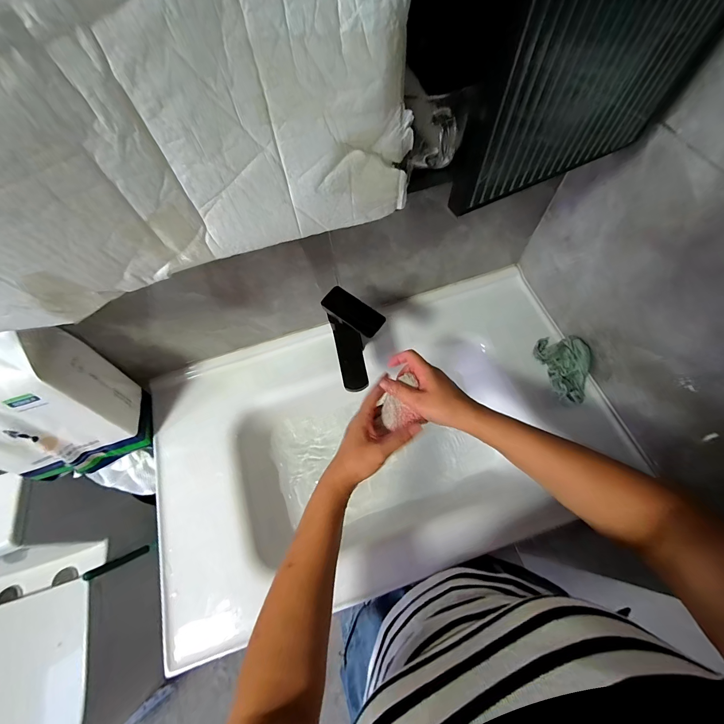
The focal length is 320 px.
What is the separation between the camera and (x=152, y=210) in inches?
9.67

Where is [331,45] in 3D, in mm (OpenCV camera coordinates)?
(-19, -197, 200)

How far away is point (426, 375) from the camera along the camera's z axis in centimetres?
43.1

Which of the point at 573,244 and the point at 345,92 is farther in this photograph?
the point at 573,244

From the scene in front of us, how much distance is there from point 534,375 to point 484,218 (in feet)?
0.973

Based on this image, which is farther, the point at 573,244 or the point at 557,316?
the point at 557,316

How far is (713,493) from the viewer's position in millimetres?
440

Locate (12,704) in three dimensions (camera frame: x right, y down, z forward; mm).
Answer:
(-1004, 982, 923)

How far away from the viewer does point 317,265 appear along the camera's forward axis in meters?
0.518

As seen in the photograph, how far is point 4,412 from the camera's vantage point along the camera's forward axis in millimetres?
421

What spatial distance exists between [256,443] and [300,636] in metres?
0.367

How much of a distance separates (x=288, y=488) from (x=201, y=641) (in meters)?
0.249

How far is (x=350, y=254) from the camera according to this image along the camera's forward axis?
51.8 centimetres

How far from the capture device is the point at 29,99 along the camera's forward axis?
16.6 centimetres

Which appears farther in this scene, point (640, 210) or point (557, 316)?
point (557, 316)

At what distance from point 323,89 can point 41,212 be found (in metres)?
0.201

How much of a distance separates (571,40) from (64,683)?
6.201ft

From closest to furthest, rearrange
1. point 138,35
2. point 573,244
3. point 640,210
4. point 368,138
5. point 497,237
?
point 138,35 < point 368,138 < point 640,210 < point 573,244 < point 497,237

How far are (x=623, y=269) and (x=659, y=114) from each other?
7.24 inches

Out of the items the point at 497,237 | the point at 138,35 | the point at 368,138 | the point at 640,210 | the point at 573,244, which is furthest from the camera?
the point at 497,237

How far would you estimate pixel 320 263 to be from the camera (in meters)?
0.517

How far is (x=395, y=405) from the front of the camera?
44.1 cm

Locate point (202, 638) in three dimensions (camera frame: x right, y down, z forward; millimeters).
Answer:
(-246, 427, 497)
